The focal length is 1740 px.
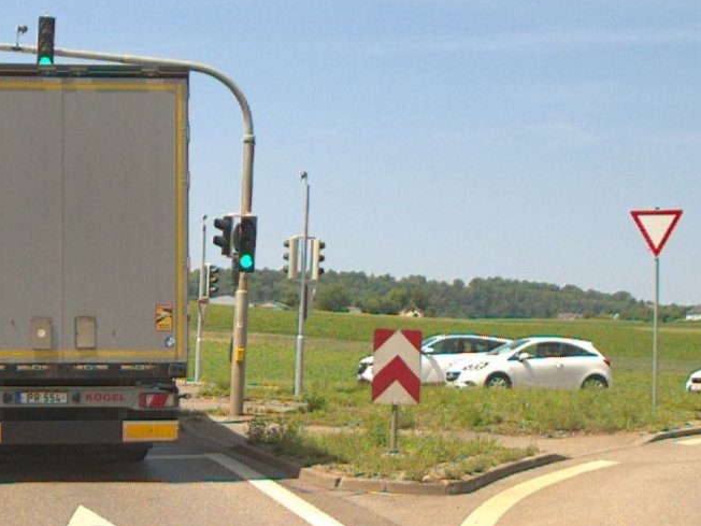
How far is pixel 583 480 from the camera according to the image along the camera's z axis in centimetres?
1842

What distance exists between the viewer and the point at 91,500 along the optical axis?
1544 centimetres

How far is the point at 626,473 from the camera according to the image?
19.4 meters

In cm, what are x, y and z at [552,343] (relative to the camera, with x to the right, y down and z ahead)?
(481, 189, 4319)

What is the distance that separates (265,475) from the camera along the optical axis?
17.9 m

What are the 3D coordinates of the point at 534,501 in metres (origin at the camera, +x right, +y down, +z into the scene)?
(1.66, 2.07, 16.12)

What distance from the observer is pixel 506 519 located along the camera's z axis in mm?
14780

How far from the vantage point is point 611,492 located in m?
17.4

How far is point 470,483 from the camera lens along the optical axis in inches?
661

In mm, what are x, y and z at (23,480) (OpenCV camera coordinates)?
(-3228, 2049, 16922)

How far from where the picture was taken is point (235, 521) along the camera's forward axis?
46.2 feet

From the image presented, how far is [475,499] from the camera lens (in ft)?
52.3
